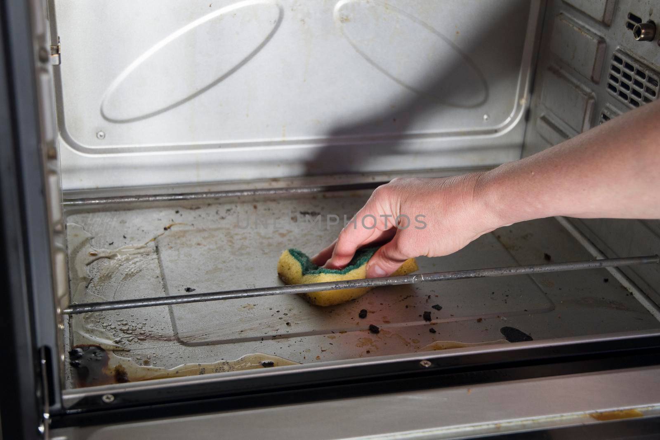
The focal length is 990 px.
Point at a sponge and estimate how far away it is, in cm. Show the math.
Pixel: (315, 274)
Edges: (279, 275), (417, 268)
Span in the image = √((417 - 279)² + (275 - 268)²) = 138 px
True span ≈ 12.0 cm
Depth = focal length · true span / span in the image = 990 · 12.0 / 138 = 86.1 cm
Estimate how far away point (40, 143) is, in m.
0.600
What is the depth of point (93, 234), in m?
0.946
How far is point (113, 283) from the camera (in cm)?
87.5
